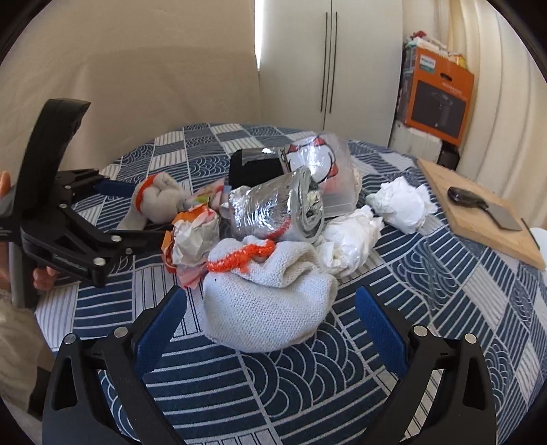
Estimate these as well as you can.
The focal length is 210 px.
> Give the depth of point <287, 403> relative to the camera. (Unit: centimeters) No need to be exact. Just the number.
9
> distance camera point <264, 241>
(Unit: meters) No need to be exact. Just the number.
0.14
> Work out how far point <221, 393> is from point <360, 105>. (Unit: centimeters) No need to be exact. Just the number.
158
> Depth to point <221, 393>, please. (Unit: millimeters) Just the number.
99
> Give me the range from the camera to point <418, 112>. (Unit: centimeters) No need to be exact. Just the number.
86
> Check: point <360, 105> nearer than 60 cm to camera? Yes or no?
no
